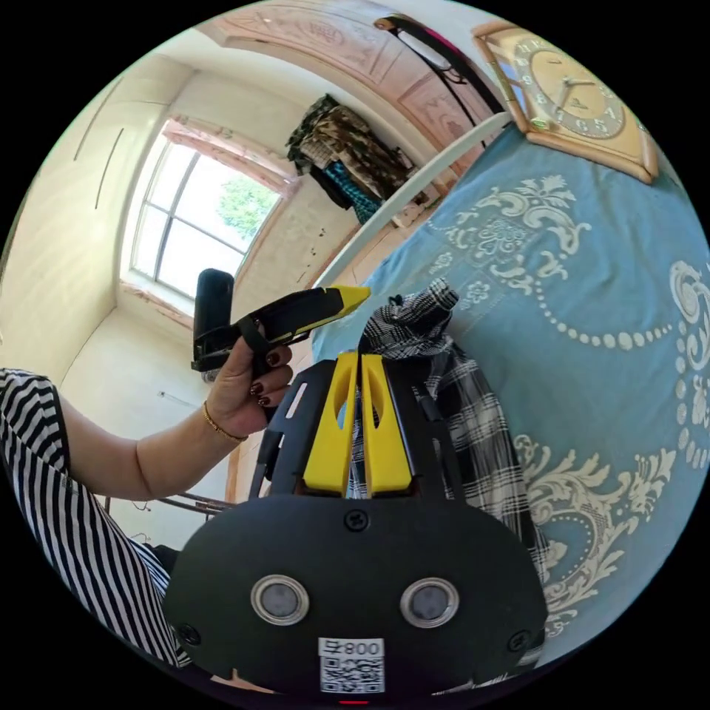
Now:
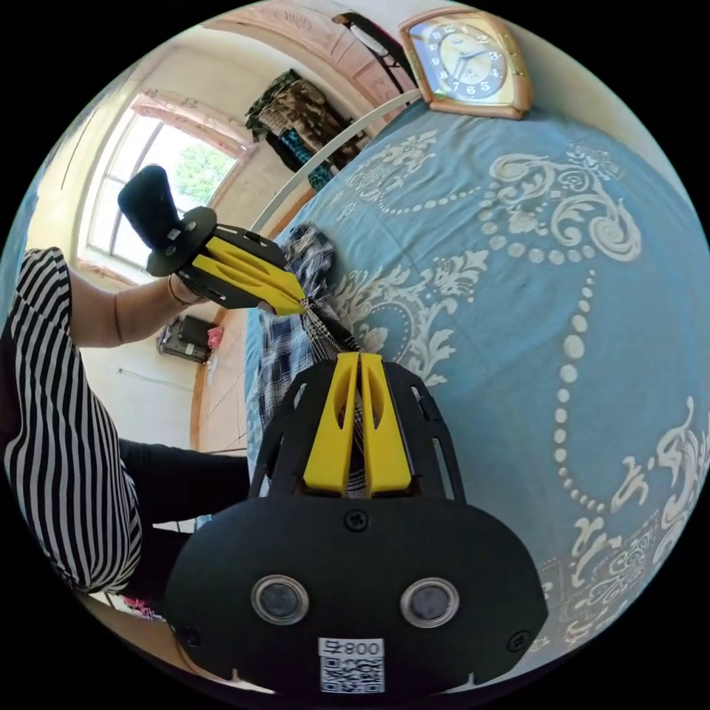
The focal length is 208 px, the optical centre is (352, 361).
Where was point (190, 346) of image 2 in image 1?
hidden
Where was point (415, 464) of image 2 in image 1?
on the gripper
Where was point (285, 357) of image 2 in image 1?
hidden
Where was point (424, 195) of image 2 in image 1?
[609, 314]
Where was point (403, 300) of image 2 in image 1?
[589, 510]
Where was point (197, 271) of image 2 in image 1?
moved
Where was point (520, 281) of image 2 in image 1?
out of view
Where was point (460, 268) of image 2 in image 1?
out of view
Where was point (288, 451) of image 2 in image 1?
on the gripper
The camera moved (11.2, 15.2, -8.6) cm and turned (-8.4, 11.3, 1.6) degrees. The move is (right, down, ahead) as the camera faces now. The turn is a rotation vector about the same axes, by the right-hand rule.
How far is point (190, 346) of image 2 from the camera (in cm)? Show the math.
Same point in image 1: hidden, so can't triangulate
Estimated depth ≈ 257.2 cm
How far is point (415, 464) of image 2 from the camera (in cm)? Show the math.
Same point in image 1: it moves with the camera, so can't triangulate
Estimated depth ≈ 6.4 cm
